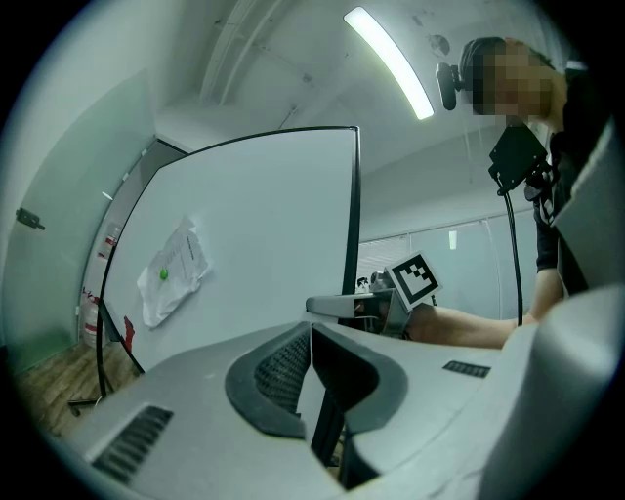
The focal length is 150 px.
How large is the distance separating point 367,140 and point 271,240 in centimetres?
266.7

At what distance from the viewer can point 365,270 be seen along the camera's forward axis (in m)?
2.343

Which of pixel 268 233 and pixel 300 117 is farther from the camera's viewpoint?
pixel 300 117

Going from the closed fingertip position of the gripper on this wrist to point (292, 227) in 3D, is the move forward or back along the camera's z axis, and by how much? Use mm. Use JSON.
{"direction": "forward", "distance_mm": 187}

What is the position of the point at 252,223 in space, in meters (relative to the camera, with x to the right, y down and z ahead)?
(-0.130, -0.057, 0.302)

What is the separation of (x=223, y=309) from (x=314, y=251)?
22.1 centimetres

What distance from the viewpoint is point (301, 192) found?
1.042 feet

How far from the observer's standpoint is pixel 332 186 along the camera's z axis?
1.034ft

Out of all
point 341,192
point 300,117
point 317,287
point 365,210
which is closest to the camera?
point 317,287

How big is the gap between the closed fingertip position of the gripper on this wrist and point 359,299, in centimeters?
12.0

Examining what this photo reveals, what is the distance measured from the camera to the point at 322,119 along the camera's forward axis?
178.3 centimetres

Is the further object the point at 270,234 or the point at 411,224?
the point at 411,224

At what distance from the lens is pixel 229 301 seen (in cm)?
26.2

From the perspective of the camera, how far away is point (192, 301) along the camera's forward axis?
270mm

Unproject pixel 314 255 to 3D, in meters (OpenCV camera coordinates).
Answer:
(0.005, 0.011, 0.276)

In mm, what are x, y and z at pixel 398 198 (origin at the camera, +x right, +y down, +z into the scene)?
(1452, -859, 2200)

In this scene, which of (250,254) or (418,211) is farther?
(418,211)

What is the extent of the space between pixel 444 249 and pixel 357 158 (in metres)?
2.052

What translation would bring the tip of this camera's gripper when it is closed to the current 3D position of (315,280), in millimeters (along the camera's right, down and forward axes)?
(-2, 3, 151)

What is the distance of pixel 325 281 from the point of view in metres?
0.258

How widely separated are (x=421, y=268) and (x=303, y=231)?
0.710 feet

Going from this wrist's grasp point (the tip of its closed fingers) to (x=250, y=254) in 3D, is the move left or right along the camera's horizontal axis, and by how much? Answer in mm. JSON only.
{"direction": "left", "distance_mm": 133}

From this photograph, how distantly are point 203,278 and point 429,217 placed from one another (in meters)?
2.522

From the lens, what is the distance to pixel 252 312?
255mm

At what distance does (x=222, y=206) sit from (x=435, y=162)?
3.002 meters

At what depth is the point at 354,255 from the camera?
26.1 centimetres

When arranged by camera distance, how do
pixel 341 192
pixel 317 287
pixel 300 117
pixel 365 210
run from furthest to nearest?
pixel 365 210
pixel 300 117
pixel 341 192
pixel 317 287
